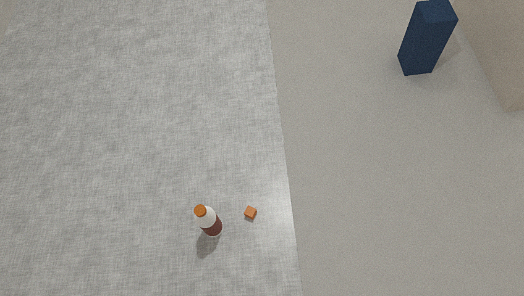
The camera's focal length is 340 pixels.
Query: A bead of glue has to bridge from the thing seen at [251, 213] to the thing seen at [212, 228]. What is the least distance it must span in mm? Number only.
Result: 68
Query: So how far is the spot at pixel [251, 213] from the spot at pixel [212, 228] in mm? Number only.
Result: 123
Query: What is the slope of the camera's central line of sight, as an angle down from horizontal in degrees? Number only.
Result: 61
